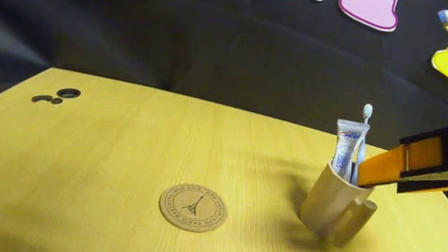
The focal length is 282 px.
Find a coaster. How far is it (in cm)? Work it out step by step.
Pixel: (193, 208)
Opposite edges: (159, 207), (226, 207)
Span in pixels = 226 − 159 = 67 px
Actual span ≈ 9.0 cm
Distance from the camera = focal length × actual span / span in pixels = 282 × 9.0 / 67 = 37.9 cm
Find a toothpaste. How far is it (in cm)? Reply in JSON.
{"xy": [346, 143], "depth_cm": 36.0}
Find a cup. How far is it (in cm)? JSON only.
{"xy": [336, 206], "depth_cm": 34.4}
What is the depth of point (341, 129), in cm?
36.3
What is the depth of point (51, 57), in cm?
61.7
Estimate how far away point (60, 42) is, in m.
0.58
